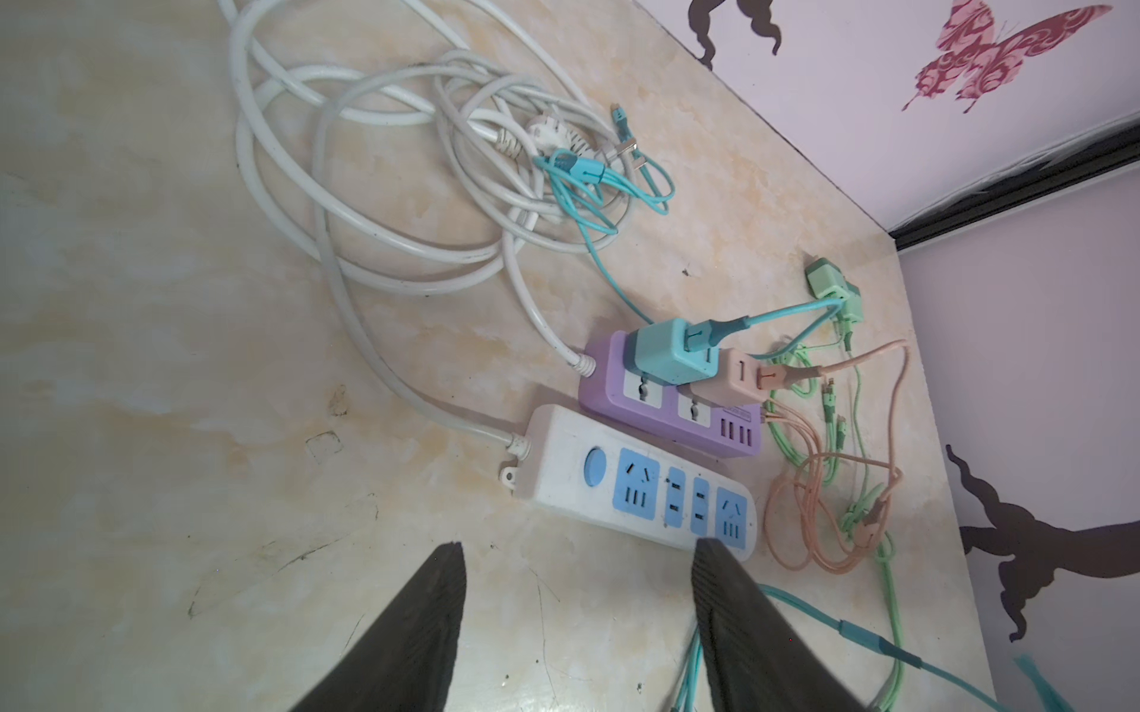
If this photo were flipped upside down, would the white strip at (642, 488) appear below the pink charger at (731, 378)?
No
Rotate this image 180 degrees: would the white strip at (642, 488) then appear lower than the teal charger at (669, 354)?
No
